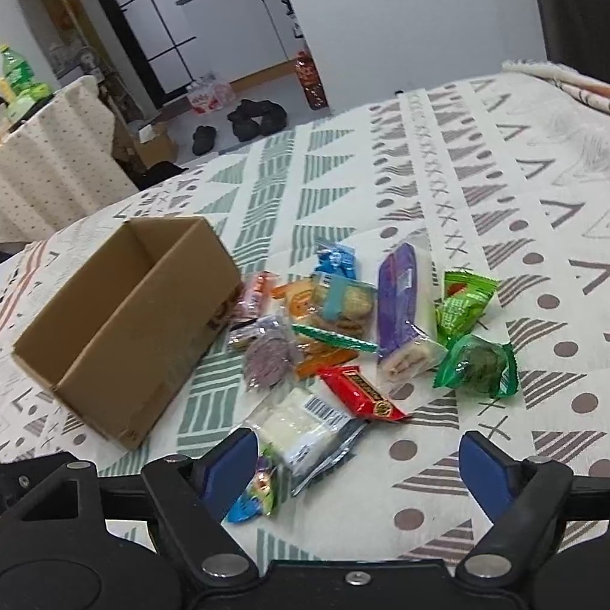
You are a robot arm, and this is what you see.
Hey, quick one: is the cardboard box seen at (x=121, y=338) or the green packet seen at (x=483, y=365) the smaller object in real life?
1: the cardboard box 2: the green packet
Answer: 2
Which horizontal direction does the red snack bar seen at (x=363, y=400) take toward the cardboard box seen at (x=121, y=338) in this image, right or left?
1: left 2: right
Answer: 1
Versus the green packet, is the cardboard box seen at (x=121, y=338) further right or further left in the image?
1: right 2: left
Answer: 2
